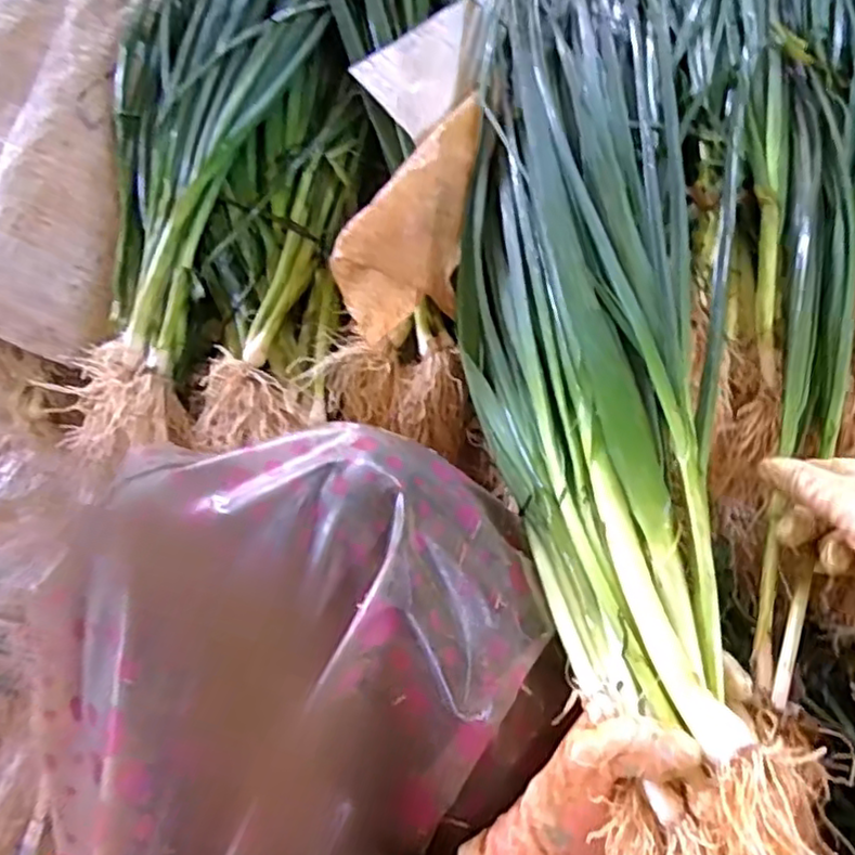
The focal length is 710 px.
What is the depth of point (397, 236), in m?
0.497
